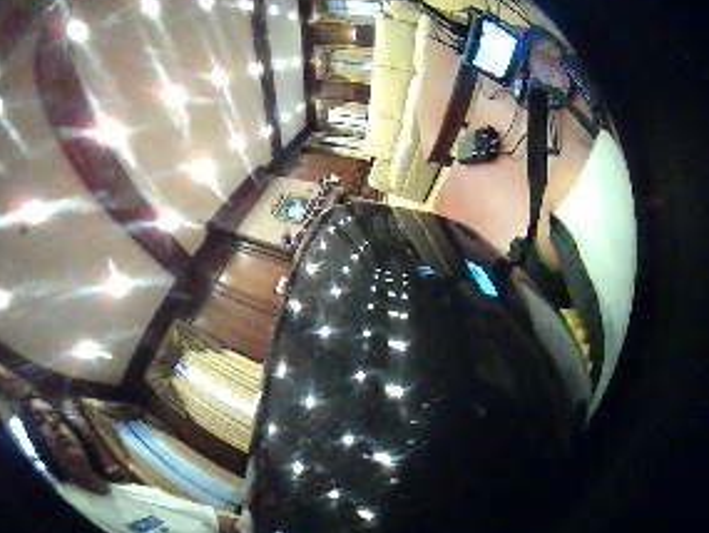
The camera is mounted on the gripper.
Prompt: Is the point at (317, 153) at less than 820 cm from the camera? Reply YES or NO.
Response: YES.

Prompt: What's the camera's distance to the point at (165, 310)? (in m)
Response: 2.711 m.

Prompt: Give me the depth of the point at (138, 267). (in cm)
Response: 201.9 cm.

